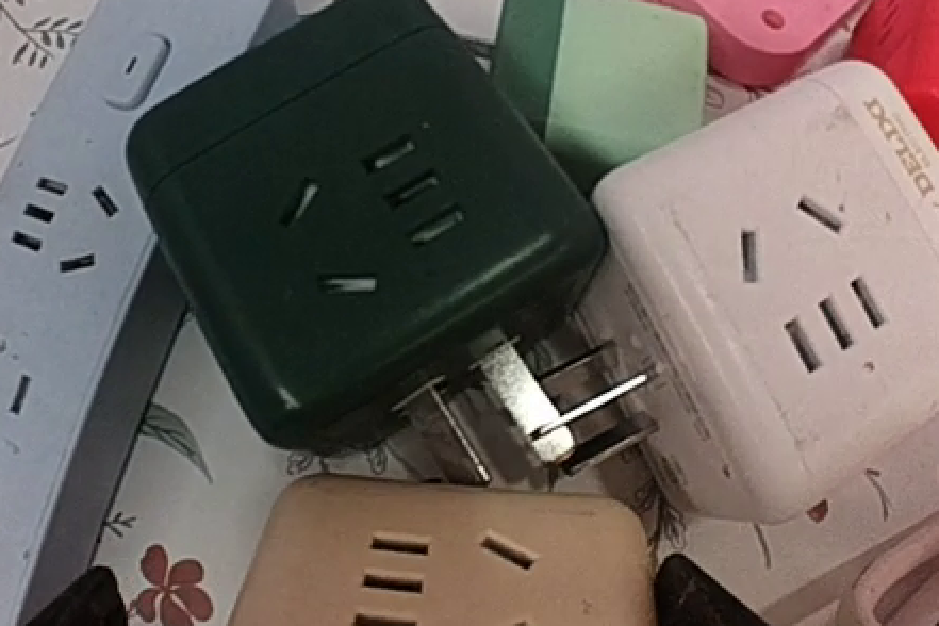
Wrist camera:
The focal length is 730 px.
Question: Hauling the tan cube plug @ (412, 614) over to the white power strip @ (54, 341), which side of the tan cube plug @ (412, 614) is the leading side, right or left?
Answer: Left

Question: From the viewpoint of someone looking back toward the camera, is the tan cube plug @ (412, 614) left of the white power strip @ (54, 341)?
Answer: Yes

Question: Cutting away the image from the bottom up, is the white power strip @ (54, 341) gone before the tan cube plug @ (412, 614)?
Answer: No

